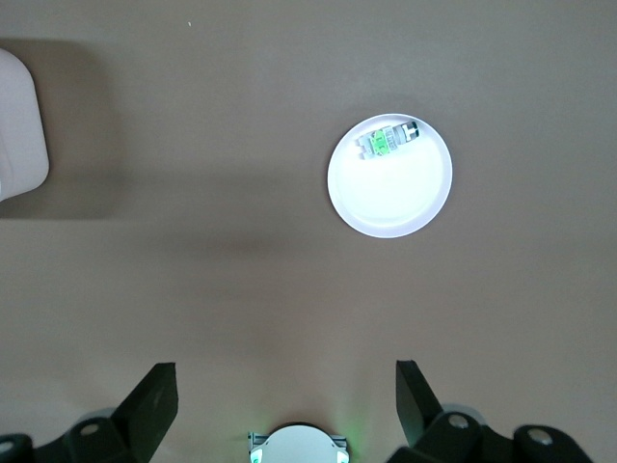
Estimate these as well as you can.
Tell me if the pink plate at [389, 199] would slide into a 12cm opening without touching the sides.

no

What's the camera depth reading for the pink plate at [389, 199], in cm? Round it. Leave out the unit.

57

Depth of the white lidded box at [20, 126] from the viewer, in cm? Round it. Leave out the unit.

49

